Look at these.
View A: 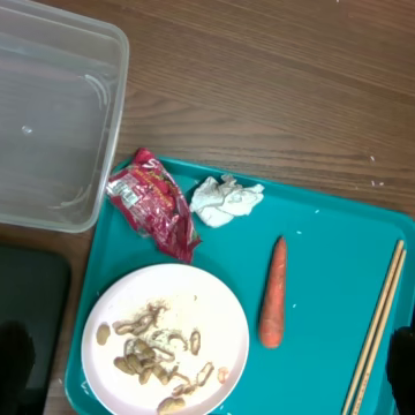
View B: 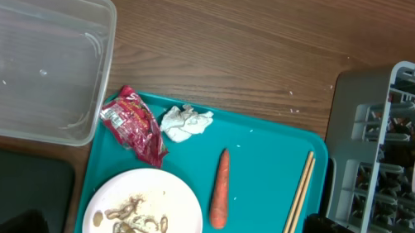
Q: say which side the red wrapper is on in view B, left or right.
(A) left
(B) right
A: (A)
